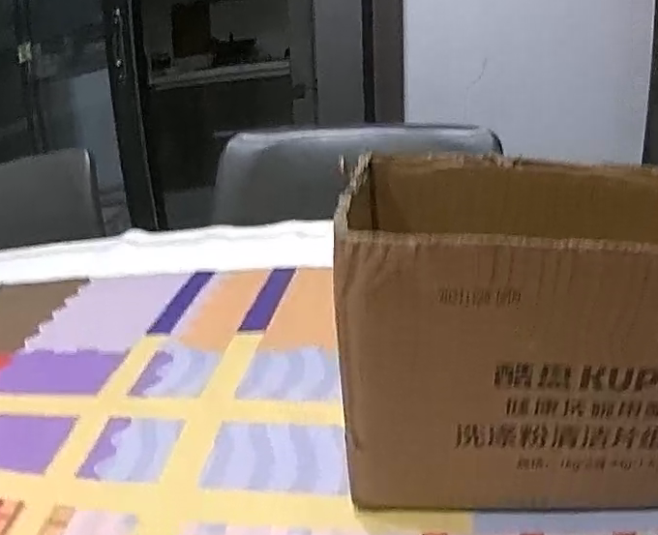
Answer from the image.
### Distance from camera: which is greater, point (456, 145) or point (171, 217)?
Point (171, 217) is more distant.

### Where along the depth axis is point (618, 74), counting from the camera?
Depth: 124.4 centimeters.

### Next, the distance between point (456, 145) and point (102, 246).
Roughly 46.5 centimeters.

### Please tell me the depth of point (102, 246) as seen from the camera.
Close to 74.6 centimeters.

### For this image, determine the depth of point (285, 240).
It's about 68.3 centimeters away.

### Is point (295, 188) nearer the camera than point (484, 256) is? Yes or no?
No.

